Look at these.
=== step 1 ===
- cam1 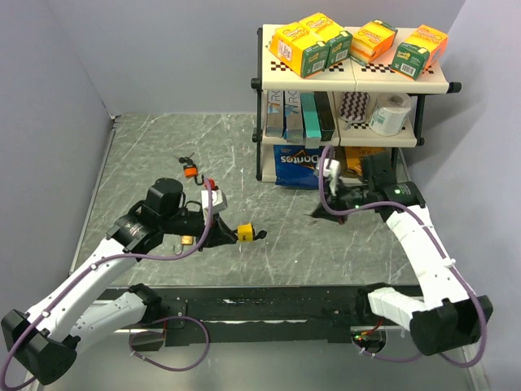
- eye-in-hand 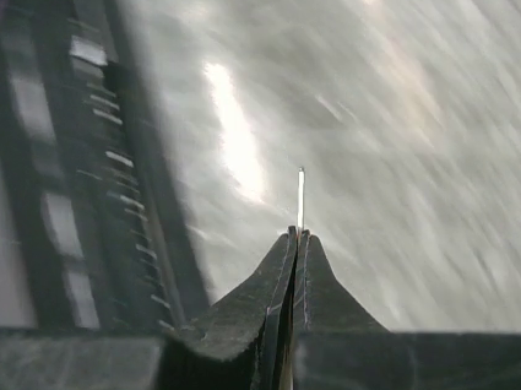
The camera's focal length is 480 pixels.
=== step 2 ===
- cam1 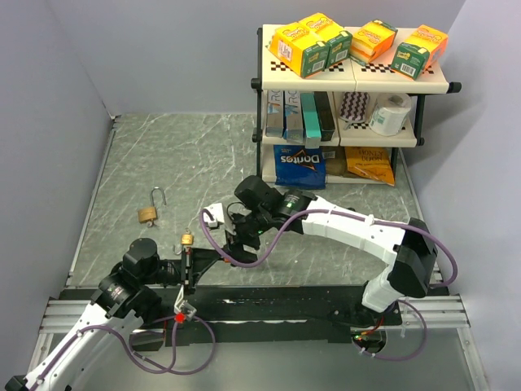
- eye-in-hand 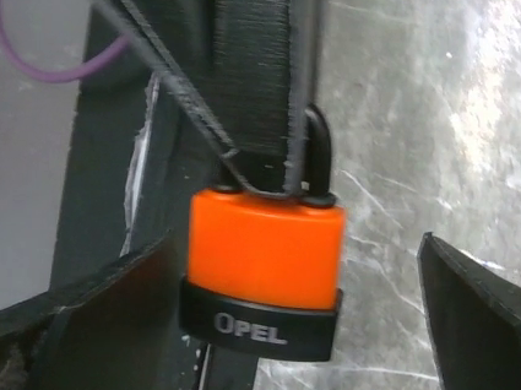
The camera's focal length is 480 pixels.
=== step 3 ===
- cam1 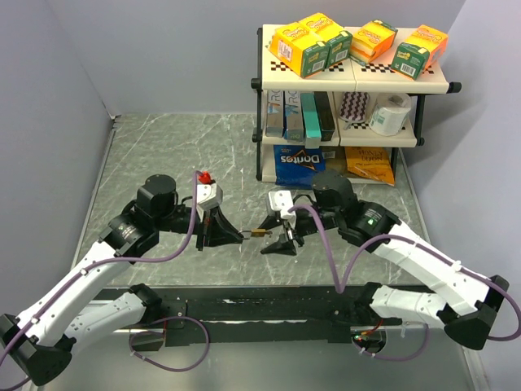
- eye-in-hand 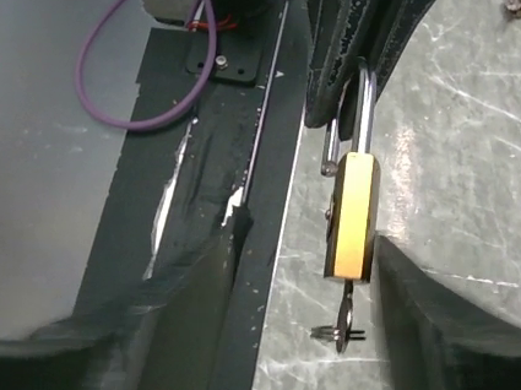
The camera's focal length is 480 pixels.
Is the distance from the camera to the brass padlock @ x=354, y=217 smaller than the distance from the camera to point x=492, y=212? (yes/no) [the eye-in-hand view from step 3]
yes
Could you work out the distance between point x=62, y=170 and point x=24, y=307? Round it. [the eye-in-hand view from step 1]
Just about 0.12 m.
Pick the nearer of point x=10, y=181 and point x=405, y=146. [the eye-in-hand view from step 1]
point x=405, y=146
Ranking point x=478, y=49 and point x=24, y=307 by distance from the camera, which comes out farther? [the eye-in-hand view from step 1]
I think point x=24, y=307.
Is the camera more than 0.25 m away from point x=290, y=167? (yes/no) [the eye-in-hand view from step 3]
yes
